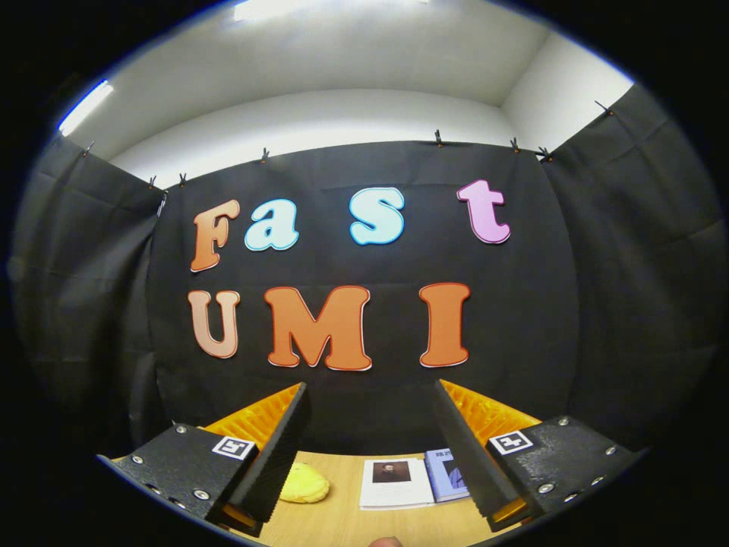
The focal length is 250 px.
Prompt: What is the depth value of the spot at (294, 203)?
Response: 109.4 centimetres

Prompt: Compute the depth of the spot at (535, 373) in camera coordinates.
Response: 75.2 centimetres

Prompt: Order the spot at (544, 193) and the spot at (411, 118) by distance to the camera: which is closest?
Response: the spot at (544, 193)

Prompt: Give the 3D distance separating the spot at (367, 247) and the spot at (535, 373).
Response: 91.8 centimetres

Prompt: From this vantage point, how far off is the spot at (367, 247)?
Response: 98.5 centimetres

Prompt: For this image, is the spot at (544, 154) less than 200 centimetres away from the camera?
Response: yes

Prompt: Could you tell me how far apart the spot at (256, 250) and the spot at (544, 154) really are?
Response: 191.4 centimetres

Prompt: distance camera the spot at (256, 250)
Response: 104.2 centimetres

